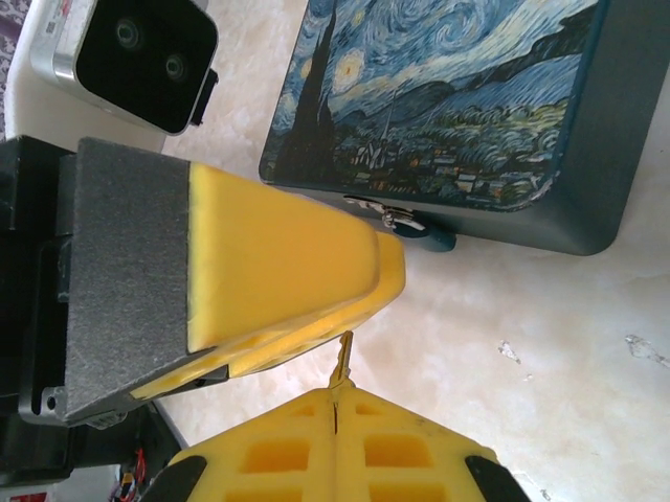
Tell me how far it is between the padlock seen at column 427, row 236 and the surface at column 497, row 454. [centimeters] 10.5cm
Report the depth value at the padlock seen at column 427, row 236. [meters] 0.207m
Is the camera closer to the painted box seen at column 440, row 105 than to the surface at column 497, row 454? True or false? True
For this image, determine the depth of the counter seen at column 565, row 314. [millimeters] 175mm
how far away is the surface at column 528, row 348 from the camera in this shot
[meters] 0.183m
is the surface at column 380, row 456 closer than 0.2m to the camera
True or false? True
